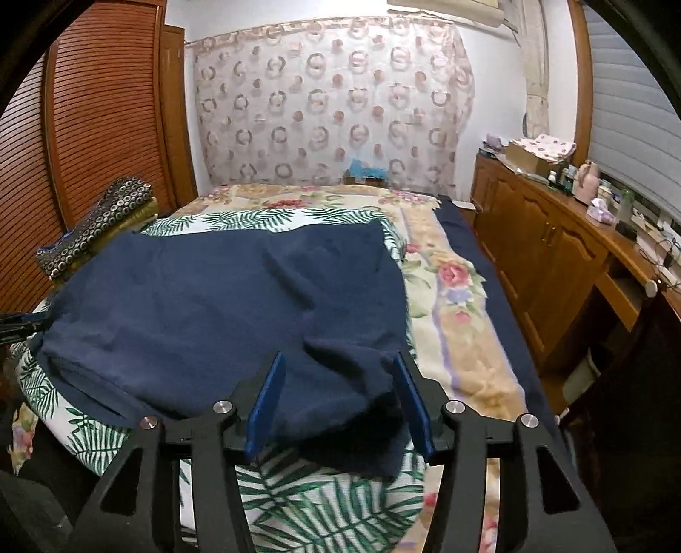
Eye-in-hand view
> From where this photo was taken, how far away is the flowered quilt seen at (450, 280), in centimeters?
about 77.5 cm
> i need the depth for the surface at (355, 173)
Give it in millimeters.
about 1843 mm
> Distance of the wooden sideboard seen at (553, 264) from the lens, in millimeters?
about 928 mm
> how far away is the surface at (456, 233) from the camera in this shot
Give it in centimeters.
about 106.7 cm
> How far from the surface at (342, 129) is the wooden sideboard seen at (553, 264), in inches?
about 65.0 in
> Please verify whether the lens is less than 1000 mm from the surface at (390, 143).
no
